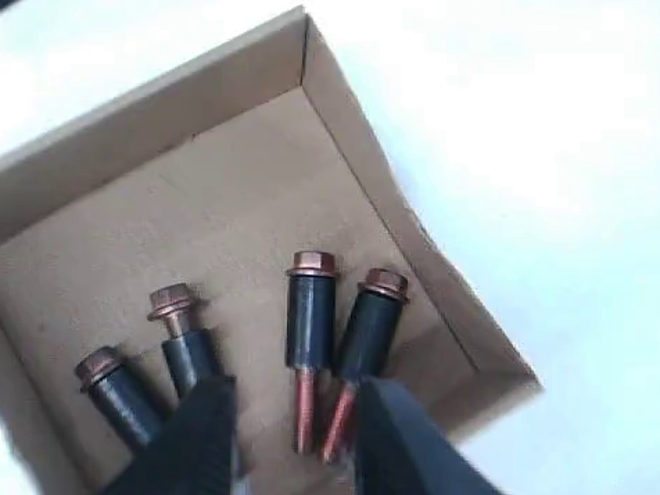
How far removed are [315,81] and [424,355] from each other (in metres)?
0.108

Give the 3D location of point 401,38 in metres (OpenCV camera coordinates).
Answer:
(0.028, -0.084, 0.276)

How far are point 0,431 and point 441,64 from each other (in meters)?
0.210

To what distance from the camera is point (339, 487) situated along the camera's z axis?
22.3 centimetres

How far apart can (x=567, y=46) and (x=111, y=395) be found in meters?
0.221

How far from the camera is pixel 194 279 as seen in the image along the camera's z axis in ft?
0.796

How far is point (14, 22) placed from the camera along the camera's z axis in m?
0.266

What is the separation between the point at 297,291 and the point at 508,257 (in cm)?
8.0

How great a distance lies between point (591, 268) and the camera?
260 millimetres

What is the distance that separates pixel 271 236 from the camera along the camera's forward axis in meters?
0.249

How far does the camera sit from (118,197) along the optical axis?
244 mm

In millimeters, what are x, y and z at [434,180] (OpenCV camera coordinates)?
(40, -25, 262)

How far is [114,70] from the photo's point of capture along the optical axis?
0.262 m

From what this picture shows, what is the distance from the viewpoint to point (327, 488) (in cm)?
22.6

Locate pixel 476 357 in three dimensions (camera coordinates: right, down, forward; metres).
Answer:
(0.052, 0.039, 0.250)

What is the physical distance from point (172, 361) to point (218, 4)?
0.478 ft

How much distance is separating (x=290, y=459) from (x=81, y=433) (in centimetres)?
7.1

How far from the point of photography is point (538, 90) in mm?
277
